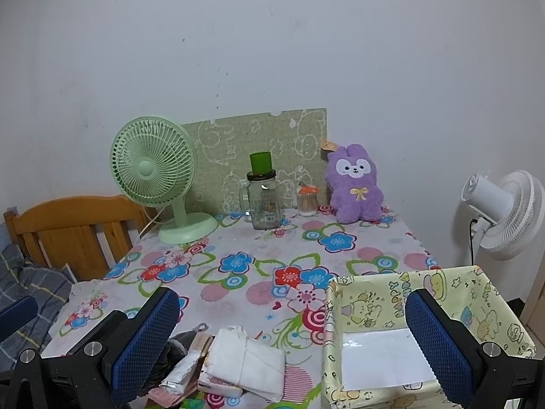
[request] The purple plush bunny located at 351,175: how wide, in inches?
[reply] 4.8 inches.
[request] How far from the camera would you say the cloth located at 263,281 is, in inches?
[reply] 18.9 inches.
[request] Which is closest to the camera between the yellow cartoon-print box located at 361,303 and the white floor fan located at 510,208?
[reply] The yellow cartoon-print box.
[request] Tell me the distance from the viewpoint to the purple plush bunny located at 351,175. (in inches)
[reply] 26.6 inches.
